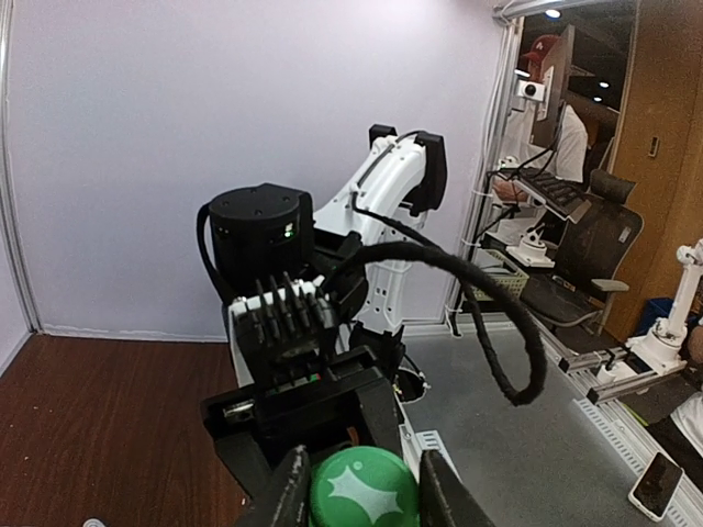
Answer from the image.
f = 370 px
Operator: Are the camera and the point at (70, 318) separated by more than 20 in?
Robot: yes
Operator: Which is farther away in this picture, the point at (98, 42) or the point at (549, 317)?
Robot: point at (549, 317)
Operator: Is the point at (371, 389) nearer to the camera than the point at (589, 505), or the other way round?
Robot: point at (371, 389)
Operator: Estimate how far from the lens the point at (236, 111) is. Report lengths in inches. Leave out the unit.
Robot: 23
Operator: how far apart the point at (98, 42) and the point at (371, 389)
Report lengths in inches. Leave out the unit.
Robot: 29
